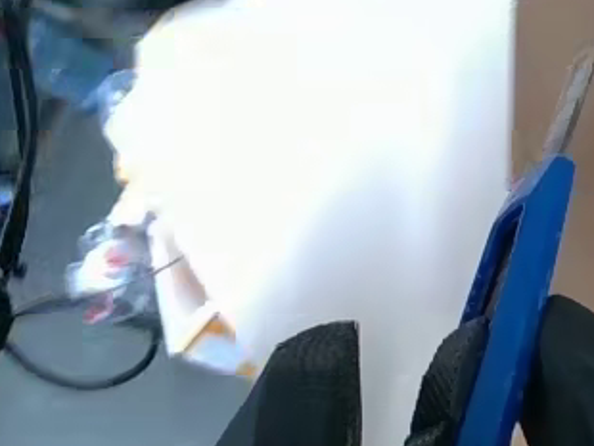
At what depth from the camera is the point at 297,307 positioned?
0.383 metres

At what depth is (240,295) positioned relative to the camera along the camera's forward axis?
433 mm

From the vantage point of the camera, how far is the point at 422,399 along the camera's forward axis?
0.273ft

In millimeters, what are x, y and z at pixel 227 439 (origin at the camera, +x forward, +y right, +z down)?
(71, -6, 20)

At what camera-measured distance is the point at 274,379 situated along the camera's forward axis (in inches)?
3.05

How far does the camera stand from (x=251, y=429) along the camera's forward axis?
0.070m

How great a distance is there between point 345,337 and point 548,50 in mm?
149

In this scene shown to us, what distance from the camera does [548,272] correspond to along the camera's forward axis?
8.9cm

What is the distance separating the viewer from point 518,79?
212 mm

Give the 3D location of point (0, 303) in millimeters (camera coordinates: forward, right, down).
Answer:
(337, -123, 34)

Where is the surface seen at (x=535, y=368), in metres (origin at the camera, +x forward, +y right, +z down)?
(0.080, 0.026, 0.016)

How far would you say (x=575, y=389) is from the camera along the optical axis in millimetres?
71

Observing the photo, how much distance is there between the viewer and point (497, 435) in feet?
0.237
